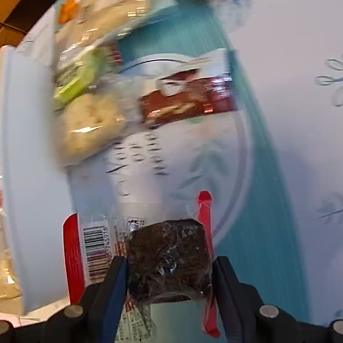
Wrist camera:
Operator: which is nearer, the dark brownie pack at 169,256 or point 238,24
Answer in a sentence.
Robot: Between point 238,24 and the dark brownie pack at 169,256, the nearer to the camera turns out to be the dark brownie pack at 169,256.
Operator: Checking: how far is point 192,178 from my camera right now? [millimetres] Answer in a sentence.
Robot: In this image, the depth of point 192,178 is roughly 199 millimetres.
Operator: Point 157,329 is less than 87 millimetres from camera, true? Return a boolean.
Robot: false
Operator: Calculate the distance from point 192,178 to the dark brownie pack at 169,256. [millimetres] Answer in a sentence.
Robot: A straight line from point 192,178 to the dark brownie pack at 169,256 would be 102 millimetres long.
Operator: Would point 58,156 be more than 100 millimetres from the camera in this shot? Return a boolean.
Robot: true
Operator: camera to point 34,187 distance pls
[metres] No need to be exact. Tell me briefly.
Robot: The camera sees point 34,187 at a depth of 0.22 metres.
